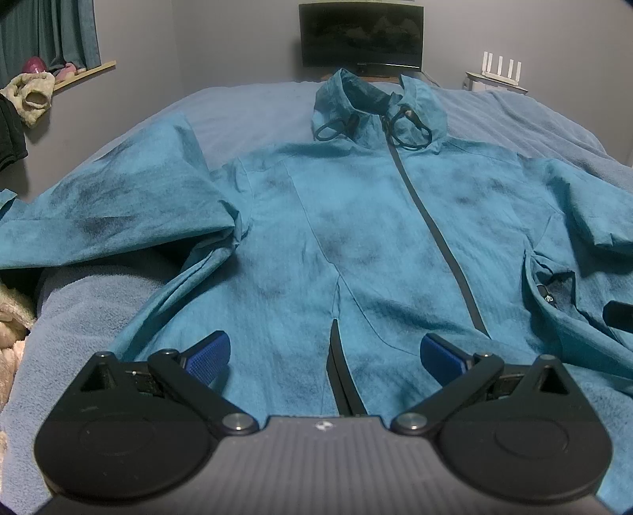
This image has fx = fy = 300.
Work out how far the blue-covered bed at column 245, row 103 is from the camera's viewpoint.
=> Around 0.816m
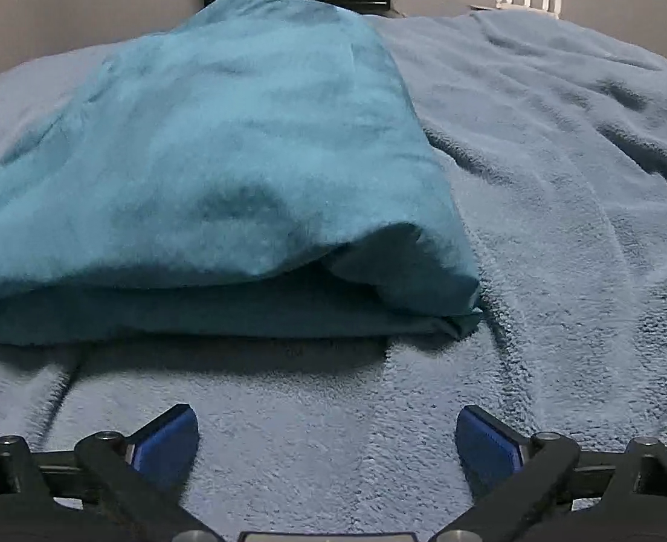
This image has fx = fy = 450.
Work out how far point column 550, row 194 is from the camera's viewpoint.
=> Around 0.266m
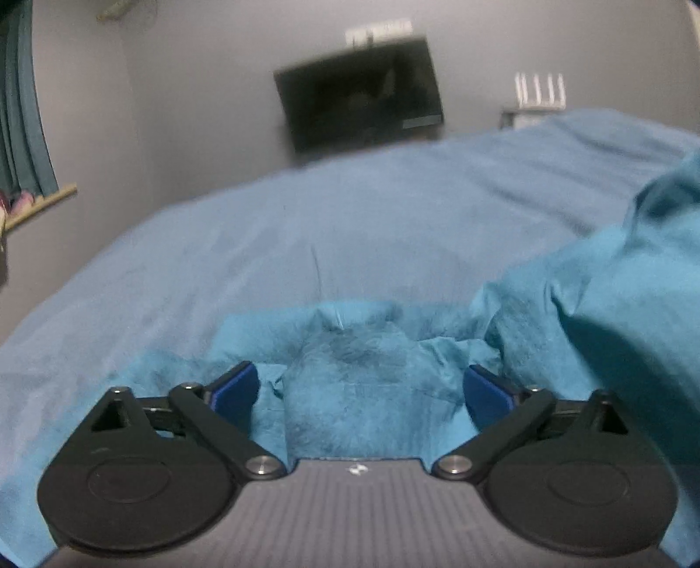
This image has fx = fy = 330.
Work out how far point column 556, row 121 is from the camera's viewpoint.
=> Around 0.635m
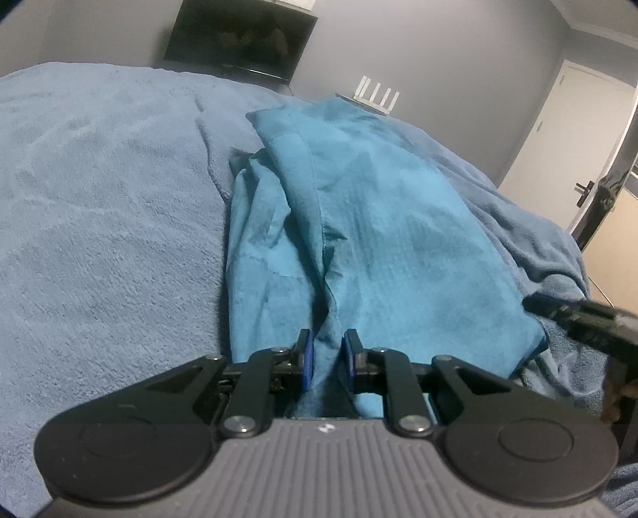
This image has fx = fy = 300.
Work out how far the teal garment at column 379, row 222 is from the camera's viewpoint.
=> Around 0.212m
